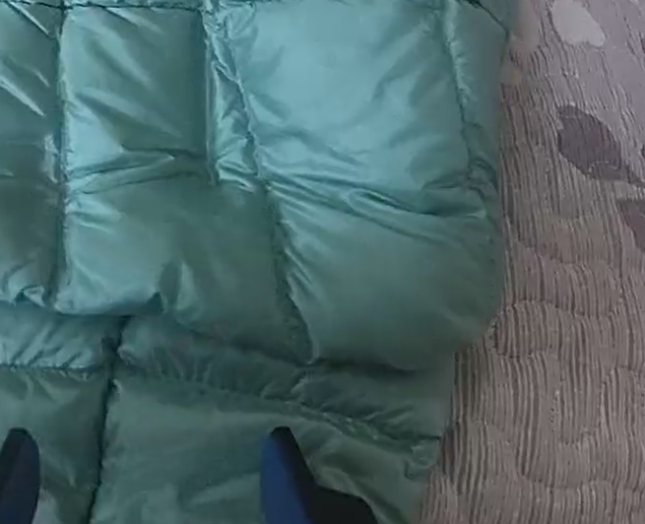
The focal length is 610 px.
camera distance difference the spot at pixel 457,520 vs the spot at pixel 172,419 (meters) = 0.020
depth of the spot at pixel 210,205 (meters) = 0.146
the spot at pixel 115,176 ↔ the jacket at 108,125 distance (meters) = 0.013
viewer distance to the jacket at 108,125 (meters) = 0.139
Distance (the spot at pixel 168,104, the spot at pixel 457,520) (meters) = 0.131
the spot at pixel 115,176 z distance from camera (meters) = 0.140
